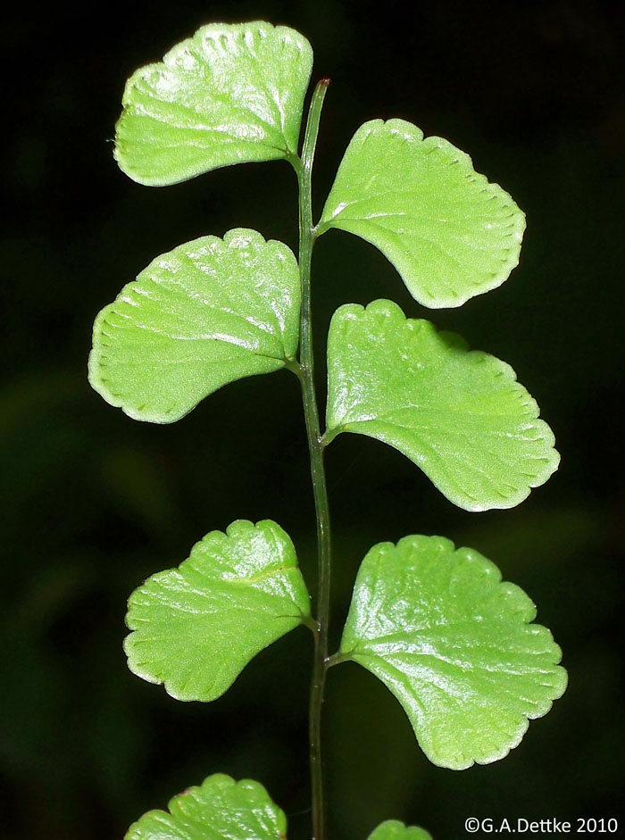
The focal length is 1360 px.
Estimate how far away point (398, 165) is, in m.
0.06
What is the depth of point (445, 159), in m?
0.06
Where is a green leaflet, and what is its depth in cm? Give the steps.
Pixel: (437, 405)
Endpoints: (329, 328), (545, 480)
Apparent size = √((545 - 329)² + (480 - 328)²) = 264 px
Real size ≈ 1.2 cm
Depth = focal length × real size / apparent size = 1360 × 1.2 / 264 = 6.2 cm
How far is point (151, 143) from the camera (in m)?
0.06
